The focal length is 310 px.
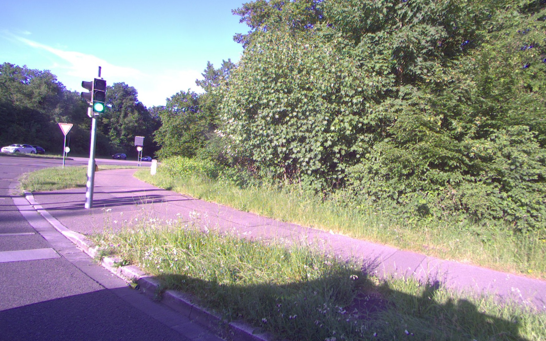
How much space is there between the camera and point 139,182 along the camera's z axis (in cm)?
1588

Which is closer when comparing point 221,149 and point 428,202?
point 428,202

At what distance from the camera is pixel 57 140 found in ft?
221

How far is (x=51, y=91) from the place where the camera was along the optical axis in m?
65.0

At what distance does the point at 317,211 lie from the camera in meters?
8.88

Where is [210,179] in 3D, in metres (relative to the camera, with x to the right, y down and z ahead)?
(-2.91, 0.42, 14.49)

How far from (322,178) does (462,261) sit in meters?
6.04

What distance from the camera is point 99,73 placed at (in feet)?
26.3

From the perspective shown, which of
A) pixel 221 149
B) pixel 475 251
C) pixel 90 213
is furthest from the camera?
pixel 221 149

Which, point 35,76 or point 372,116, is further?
point 35,76

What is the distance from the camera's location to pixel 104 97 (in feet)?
25.7

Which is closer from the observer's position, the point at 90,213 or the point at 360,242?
the point at 360,242

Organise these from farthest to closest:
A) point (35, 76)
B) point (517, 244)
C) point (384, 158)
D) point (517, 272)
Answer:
point (35, 76) > point (384, 158) > point (517, 244) > point (517, 272)

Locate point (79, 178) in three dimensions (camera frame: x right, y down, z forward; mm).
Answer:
(-8786, 376, 14340)

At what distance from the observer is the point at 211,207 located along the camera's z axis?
31.8 feet

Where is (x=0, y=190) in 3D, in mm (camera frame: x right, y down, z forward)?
(-8448, 603, 9855)

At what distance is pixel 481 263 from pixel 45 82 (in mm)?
82371

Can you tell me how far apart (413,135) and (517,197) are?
2.64m

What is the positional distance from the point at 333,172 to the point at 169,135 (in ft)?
67.4

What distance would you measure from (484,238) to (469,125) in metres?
2.57

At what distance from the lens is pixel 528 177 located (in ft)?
20.7

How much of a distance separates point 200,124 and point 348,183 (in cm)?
2036

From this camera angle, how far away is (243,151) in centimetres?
1537
